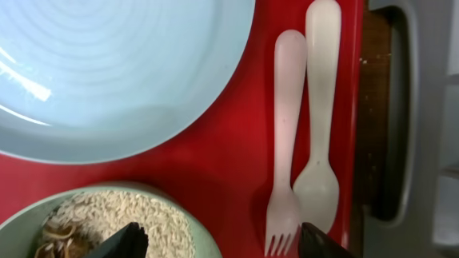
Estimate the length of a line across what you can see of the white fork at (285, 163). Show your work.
Physical size ≈ 15.8 cm
Edge pixels: (281, 255), (293, 30)
Apparent size = √((293 - 281)² + (255 - 30)²) = 225 px
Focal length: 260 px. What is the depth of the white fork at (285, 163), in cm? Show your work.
Distance = focal length · physical size / apparent size = 260 · 15.8 / 225 = 18.3 cm
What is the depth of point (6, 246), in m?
0.124
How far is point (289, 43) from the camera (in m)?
0.161
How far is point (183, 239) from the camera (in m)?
0.177
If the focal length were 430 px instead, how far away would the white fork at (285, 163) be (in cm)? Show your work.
Distance = focal length · physical size / apparent size = 430 · 15.8 / 225 = 30.2 cm
